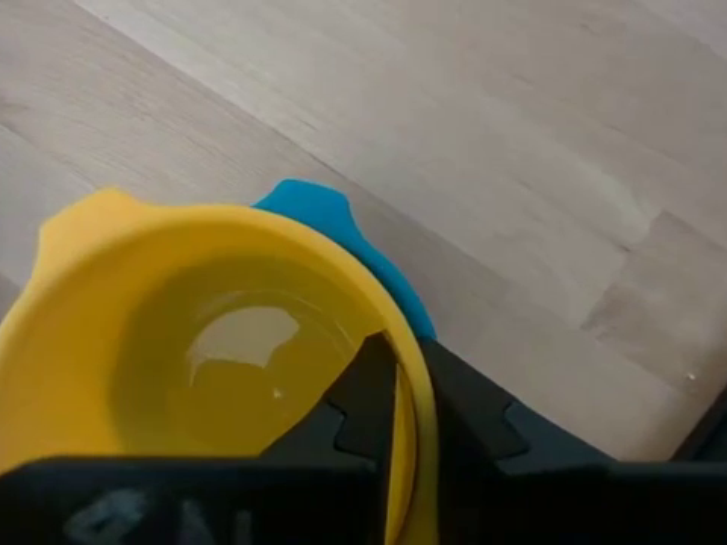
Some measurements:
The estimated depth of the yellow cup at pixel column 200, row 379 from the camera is 13.0 cm.
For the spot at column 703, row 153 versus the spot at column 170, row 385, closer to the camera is the spot at column 170, row 385.
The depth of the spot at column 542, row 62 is 15.8 cm.
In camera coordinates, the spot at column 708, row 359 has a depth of 16.8 cm.
